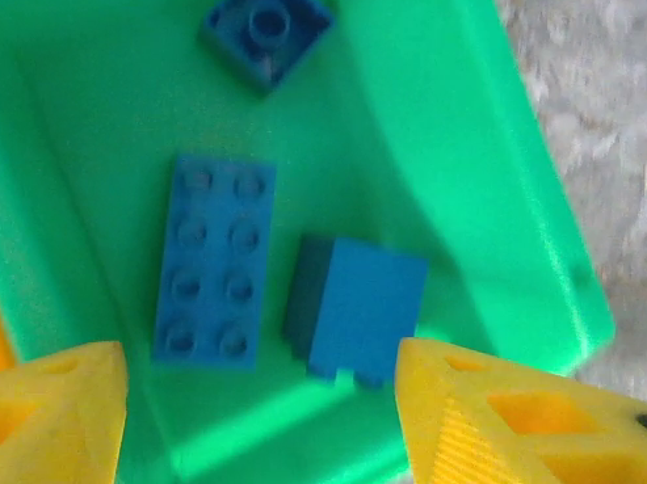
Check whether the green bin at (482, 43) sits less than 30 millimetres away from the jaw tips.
No

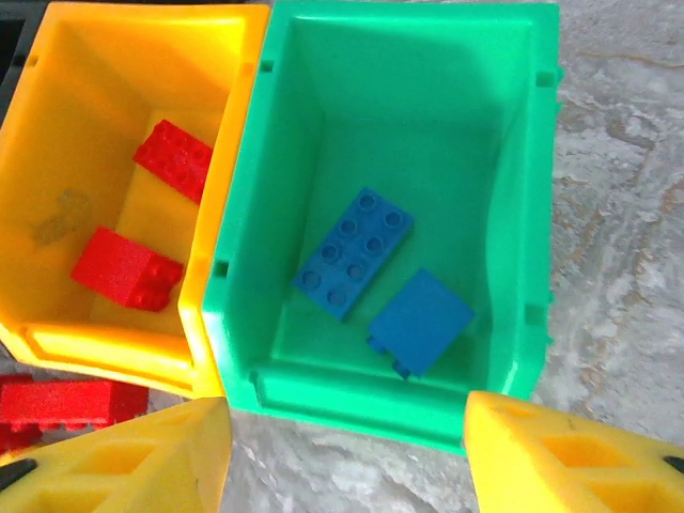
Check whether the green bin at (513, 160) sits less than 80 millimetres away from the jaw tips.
No

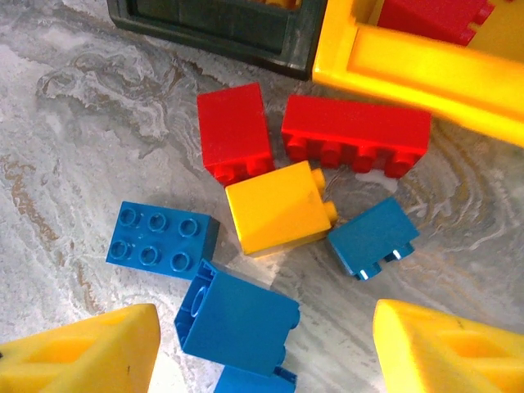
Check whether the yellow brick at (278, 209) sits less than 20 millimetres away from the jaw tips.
No

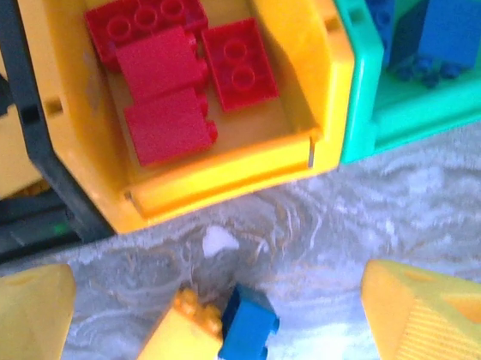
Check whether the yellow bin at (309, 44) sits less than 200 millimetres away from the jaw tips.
Yes

